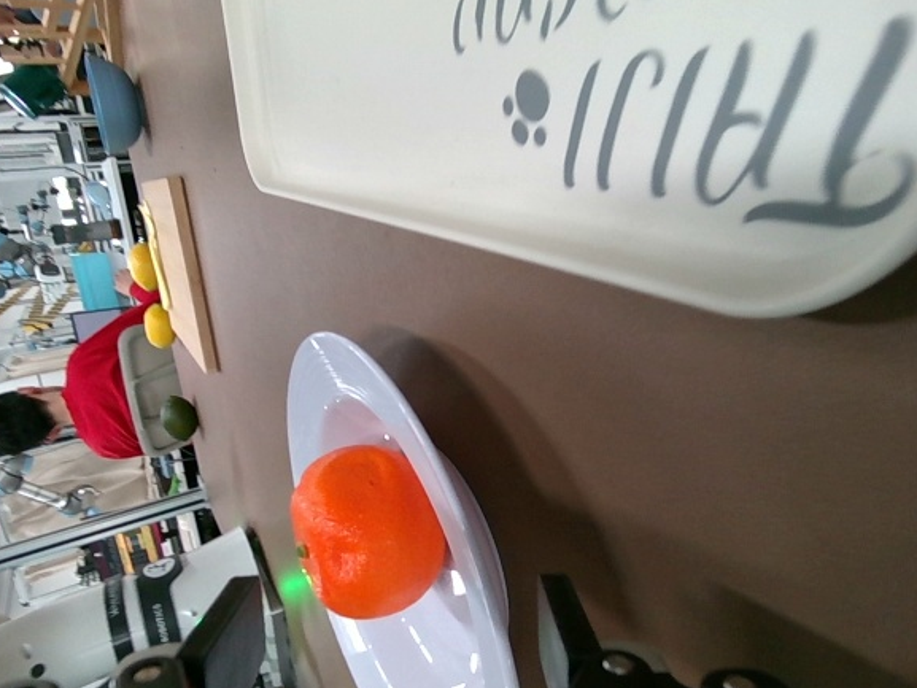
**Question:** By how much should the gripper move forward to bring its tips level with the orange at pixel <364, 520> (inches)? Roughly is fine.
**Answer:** About 3 inches

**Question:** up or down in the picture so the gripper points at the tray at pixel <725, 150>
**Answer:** Up

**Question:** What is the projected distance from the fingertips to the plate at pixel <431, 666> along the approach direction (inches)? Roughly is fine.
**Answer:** About 5 inches

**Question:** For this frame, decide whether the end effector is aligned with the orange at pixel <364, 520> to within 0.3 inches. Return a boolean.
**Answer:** False

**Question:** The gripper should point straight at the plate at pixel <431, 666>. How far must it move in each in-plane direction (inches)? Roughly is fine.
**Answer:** 0 inches right / 4 inches down

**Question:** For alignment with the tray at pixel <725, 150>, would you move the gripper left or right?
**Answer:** Right

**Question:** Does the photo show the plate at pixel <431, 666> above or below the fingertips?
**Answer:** Below

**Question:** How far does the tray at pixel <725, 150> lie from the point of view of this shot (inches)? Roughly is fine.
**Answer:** About 5 inches

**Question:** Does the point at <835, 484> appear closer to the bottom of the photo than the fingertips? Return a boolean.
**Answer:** False

